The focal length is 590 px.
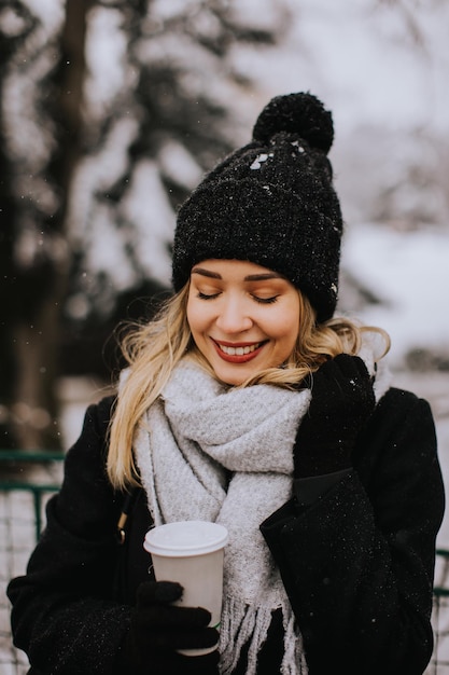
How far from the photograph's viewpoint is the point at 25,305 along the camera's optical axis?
630cm

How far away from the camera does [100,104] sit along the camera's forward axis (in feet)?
18.6

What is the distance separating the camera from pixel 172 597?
4.04 ft

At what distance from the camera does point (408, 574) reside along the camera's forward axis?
1.42 m

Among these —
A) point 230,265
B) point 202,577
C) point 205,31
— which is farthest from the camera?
point 205,31

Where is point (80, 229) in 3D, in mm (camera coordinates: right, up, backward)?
(-1465, 1099, -6012)

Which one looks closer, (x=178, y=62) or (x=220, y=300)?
(x=220, y=300)

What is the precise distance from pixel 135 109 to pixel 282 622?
508cm

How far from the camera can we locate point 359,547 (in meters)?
1.36

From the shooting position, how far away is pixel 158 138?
5.61 metres

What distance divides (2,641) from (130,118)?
4458 mm

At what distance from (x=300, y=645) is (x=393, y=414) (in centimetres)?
63

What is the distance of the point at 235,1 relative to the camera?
502 centimetres

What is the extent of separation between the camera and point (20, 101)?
5547mm

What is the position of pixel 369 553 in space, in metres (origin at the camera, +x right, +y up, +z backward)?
(0.34, -0.50, -1.37)

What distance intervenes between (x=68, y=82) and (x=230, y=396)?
4975 millimetres

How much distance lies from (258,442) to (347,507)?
0.86 feet

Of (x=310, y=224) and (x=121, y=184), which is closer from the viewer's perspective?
(x=310, y=224)

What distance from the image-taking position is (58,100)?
5605 mm

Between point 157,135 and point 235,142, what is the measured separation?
0.81 meters

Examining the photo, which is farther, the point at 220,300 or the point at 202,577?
the point at 220,300

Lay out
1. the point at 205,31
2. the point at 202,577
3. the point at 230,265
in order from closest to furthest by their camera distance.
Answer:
the point at 202,577 < the point at 230,265 < the point at 205,31

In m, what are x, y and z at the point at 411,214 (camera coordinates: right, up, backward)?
(1.86, 1.22, -5.87)
